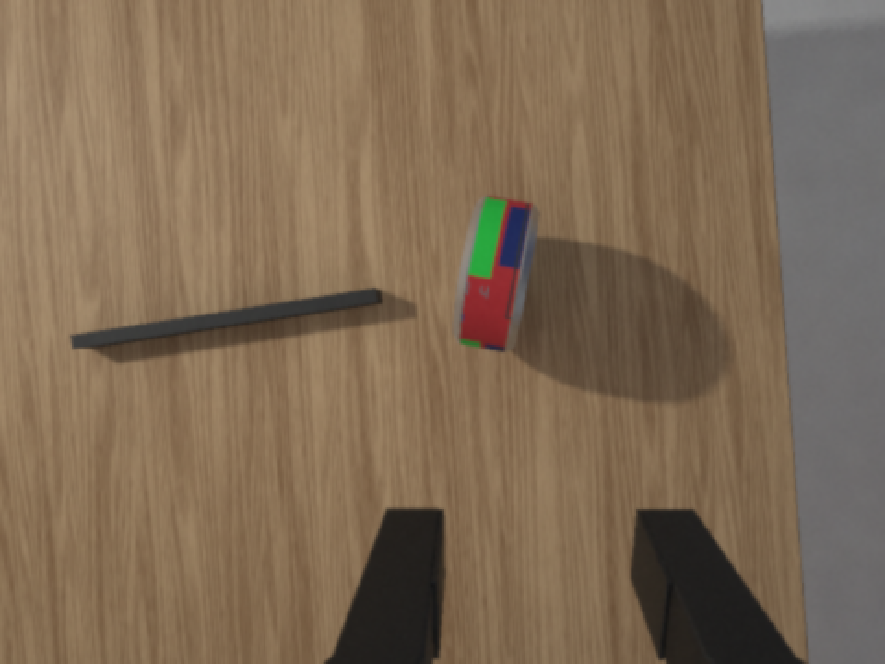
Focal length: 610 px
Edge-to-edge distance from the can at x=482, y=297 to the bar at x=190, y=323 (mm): 53 mm
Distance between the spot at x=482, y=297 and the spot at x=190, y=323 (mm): 196 mm
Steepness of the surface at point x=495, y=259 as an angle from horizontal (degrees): 4 degrees
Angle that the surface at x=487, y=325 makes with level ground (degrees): 45 degrees
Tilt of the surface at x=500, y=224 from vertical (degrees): 58 degrees
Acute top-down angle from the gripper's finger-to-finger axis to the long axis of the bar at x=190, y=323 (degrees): 9 degrees
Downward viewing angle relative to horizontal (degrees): 84 degrees
